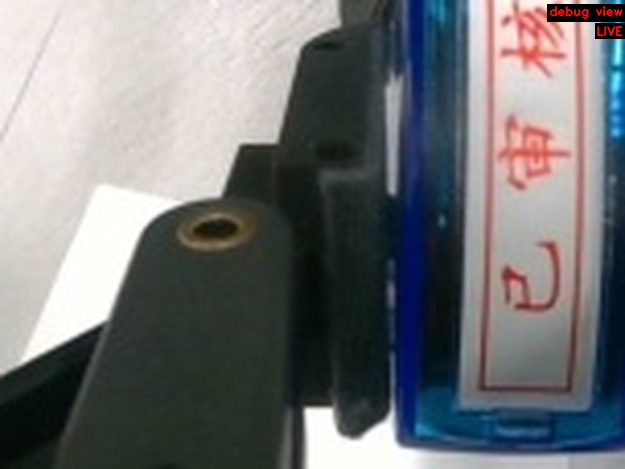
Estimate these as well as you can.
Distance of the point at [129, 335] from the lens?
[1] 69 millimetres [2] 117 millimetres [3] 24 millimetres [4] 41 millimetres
1
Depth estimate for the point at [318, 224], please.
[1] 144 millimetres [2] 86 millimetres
2
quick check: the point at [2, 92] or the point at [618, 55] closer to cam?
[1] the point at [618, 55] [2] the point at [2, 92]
1
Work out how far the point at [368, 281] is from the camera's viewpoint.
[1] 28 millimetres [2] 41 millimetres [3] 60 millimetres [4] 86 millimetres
4
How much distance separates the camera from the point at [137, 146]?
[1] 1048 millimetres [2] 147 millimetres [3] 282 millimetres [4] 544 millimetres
3
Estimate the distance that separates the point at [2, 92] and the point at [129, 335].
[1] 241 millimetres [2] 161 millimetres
1
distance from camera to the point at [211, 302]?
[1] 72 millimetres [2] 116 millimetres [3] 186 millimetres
1
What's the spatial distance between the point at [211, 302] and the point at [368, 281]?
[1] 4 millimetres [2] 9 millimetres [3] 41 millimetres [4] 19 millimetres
4
